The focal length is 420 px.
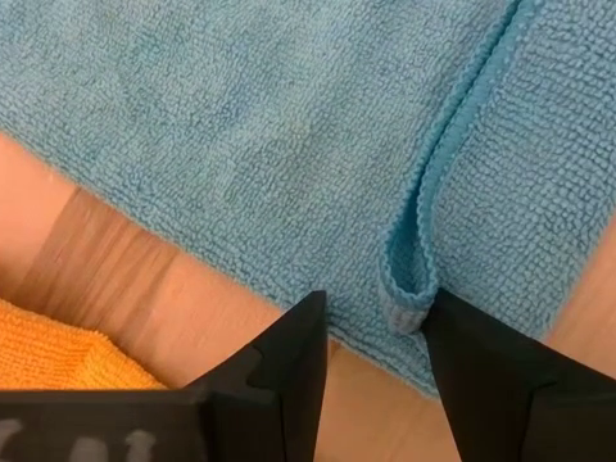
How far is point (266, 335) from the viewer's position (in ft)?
0.257

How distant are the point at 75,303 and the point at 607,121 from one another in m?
0.170

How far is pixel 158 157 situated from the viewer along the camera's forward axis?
131mm

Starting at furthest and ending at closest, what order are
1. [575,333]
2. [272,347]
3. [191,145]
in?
[191,145] → [575,333] → [272,347]

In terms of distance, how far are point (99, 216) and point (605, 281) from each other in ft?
0.512

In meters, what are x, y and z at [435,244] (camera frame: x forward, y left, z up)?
(0.109, -0.034, -0.004)

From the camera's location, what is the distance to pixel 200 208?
12.5 cm

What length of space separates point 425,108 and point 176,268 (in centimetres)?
9.0

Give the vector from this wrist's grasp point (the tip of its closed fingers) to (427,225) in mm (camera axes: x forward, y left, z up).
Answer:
(0, -15, 22)

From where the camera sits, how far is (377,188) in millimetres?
115

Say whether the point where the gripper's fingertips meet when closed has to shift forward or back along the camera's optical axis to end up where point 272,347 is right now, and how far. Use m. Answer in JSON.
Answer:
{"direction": "back", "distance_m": 0.036}

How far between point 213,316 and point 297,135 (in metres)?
0.060

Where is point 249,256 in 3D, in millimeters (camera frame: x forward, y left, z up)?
(120, 16, -7)

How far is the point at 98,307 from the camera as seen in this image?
5.56 inches

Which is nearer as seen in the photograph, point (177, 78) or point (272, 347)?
point (272, 347)

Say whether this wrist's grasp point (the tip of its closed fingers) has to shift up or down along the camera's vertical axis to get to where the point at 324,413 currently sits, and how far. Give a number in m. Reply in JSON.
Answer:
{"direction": "down", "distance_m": 0.032}

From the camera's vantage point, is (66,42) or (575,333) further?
(66,42)

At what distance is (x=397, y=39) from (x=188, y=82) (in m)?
0.066

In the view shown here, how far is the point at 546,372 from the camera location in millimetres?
60

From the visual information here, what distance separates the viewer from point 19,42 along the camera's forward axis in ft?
0.505

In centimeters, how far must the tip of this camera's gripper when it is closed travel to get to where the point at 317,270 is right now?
1.8

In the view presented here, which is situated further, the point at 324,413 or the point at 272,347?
the point at 324,413

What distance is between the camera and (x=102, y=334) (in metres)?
0.130

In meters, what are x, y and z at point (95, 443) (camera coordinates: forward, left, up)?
(0.038, 0.019, -0.019)

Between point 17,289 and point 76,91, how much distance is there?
7.1 cm

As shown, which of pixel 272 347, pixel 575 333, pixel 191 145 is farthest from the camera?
pixel 191 145

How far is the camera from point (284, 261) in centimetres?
11.8
